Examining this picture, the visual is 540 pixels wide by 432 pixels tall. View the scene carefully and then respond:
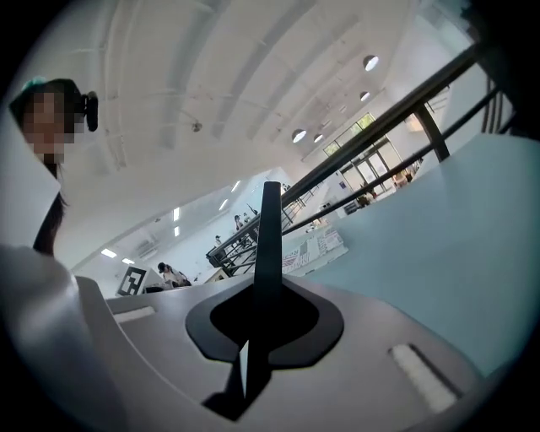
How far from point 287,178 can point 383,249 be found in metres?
5.041

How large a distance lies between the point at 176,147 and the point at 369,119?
6991mm

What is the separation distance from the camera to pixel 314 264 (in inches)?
14.64

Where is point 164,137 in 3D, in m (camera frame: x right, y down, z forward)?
(-2.203, -1.531, 1.995)

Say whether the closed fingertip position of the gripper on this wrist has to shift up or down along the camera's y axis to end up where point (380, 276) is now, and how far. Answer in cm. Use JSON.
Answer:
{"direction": "down", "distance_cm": 8.0}

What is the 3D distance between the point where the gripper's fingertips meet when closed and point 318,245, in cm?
37.2

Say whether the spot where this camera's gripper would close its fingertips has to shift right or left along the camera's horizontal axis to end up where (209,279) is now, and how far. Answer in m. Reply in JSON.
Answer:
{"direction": "left", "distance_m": 0.807}

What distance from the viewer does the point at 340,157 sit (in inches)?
20.56

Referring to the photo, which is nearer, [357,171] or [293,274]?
[293,274]

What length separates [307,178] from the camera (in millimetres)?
656

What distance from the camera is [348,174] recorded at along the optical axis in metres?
5.521

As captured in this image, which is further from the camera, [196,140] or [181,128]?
[196,140]

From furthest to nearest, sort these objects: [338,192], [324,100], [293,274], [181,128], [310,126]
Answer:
1. [338,192]
2. [310,126]
3. [324,100]
4. [181,128]
5. [293,274]

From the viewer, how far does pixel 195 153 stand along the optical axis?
9.129 ft

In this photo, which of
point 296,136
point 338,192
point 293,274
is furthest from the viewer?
point 338,192

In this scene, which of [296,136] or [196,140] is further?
[296,136]

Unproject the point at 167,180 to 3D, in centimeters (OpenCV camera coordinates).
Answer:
(-209.8, -62.9, 215.5)

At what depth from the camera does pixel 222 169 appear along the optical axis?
3201 mm

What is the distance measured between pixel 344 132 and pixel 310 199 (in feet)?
11.483

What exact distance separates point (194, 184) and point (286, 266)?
2.846m

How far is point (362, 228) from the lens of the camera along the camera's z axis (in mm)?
372

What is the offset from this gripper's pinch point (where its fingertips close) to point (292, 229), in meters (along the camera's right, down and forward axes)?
(0.168, 0.078, 0.793)

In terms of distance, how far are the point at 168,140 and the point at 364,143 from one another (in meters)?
3.328

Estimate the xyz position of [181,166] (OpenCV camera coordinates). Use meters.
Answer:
(-1.990, -0.999, 2.454)

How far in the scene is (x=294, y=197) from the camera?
74.9cm

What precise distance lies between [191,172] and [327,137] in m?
5.738

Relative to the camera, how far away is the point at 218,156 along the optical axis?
3.238 m
